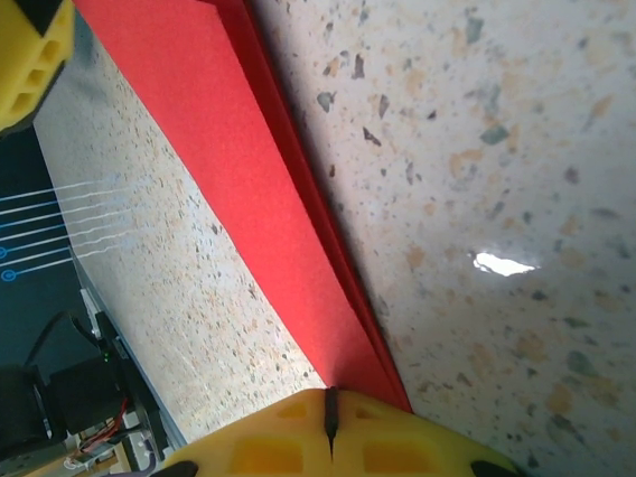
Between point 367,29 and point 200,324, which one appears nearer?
point 367,29

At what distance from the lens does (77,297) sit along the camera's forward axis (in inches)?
27.93

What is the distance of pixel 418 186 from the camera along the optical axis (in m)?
0.062

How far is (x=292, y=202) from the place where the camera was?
0.279ft

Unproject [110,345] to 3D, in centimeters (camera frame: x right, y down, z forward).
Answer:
(-21.8, 11.3, 45.9)

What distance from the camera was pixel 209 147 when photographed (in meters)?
0.108

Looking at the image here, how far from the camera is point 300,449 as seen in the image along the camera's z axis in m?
0.067

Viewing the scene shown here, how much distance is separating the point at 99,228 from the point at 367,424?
12.83 inches

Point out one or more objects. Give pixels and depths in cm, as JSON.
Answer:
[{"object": "paper", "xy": [249, 168], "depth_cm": 9.5}]

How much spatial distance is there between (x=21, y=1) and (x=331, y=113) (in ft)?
0.469

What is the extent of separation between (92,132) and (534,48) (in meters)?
0.260

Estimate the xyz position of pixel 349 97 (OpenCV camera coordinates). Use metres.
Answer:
(0.005, -0.022, 0.068)

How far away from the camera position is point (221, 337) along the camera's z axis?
0.159 metres

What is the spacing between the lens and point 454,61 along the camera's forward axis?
51mm

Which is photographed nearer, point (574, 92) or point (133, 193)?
point (574, 92)

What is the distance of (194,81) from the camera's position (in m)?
0.102

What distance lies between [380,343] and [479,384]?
2.0cm

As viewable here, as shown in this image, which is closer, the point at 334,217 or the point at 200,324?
the point at 334,217
